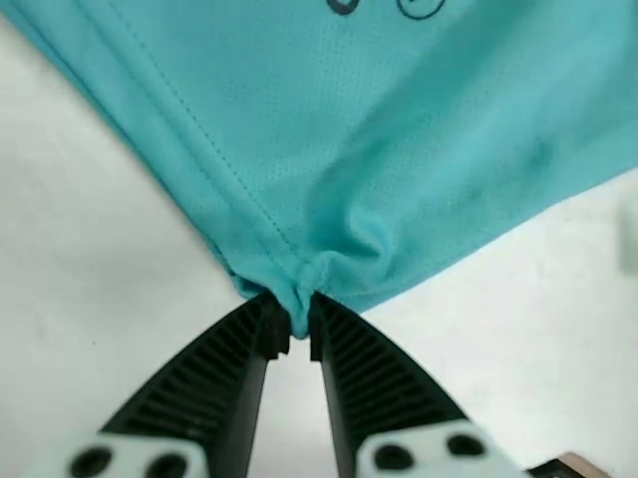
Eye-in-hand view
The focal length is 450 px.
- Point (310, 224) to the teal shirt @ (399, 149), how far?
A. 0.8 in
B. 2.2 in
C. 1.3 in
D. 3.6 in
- C. 1.3 in
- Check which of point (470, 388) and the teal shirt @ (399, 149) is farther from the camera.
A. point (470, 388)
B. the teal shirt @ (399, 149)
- A. point (470, 388)
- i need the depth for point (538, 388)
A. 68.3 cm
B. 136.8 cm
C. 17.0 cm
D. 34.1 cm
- C. 17.0 cm
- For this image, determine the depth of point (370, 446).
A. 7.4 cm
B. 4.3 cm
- A. 7.4 cm
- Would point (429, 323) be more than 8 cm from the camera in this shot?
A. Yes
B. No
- A. Yes
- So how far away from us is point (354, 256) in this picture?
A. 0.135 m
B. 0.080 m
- A. 0.135 m
